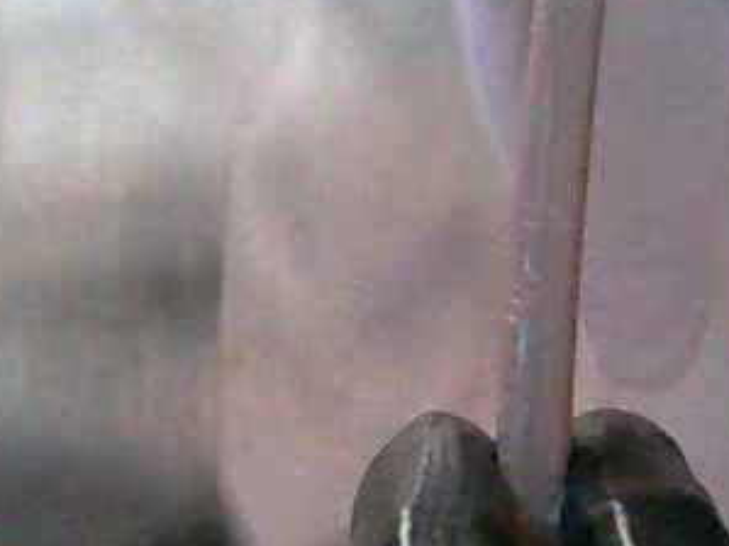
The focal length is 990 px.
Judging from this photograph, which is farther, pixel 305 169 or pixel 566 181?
pixel 305 169

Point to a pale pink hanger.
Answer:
(557, 179)

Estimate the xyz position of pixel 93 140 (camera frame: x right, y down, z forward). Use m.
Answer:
(-0.268, -0.130, 1.021)

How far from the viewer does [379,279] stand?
2.730 ft

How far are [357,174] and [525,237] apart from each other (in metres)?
0.809

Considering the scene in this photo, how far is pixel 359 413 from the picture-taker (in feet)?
2.561

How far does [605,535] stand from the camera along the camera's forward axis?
6.8 centimetres

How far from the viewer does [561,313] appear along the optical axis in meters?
0.083

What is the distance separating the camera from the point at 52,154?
103.1 cm

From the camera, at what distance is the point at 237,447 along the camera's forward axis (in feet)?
2.639

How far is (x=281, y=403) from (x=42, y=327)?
26.6 centimetres

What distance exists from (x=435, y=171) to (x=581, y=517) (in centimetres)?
79.9

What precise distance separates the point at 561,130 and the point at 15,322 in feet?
3.046

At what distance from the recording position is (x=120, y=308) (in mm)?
912

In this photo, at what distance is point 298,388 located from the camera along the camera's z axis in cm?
81.1

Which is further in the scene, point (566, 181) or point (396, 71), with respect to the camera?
point (396, 71)

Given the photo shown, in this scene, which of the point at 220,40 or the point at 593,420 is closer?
the point at 593,420

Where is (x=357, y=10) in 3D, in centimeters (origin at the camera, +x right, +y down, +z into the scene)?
(-0.4, -25.1, 97.5)
